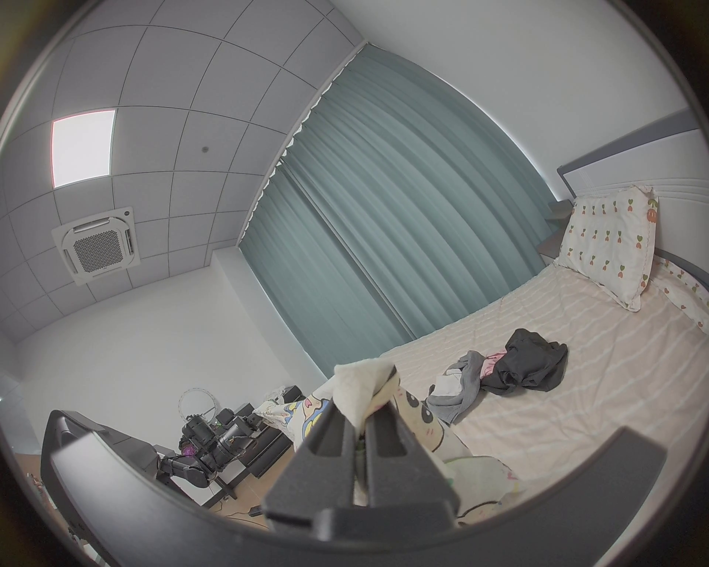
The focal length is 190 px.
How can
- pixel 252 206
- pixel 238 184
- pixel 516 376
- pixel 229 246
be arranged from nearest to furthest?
1. pixel 516 376
2. pixel 238 184
3. pixel 252 206
4. pixel 229 246

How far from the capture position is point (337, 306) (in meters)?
2.16

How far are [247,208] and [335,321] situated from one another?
79.40 inches

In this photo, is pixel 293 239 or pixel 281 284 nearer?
pixel 293 239

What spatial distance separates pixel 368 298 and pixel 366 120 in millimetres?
1707

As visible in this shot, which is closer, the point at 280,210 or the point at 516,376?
the point at 516,376

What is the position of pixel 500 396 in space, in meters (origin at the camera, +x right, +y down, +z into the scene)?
(0.515, 0.398, 0.508)

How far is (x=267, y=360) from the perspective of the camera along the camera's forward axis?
2522mm

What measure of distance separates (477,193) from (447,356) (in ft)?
3.86

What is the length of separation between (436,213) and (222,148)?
6.903 ft

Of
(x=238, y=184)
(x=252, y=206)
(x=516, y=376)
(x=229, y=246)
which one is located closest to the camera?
(x=516, y=376)

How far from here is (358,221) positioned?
5.721ft

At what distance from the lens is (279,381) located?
248.9cm

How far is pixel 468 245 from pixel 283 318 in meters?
2.58

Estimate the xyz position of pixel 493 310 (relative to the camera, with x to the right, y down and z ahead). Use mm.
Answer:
(884, 170, 1040)

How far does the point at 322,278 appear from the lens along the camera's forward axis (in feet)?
7.10

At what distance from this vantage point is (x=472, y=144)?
3.618ft

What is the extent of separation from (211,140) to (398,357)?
2572 millimetres

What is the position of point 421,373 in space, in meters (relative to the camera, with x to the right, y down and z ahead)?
(0.401, 0.532, 1.038)

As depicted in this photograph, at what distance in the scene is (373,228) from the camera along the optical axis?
168.6 centimetres

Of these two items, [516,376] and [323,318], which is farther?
[323,318]

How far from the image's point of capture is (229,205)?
212.9 centimetres

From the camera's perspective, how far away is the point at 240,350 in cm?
241.1
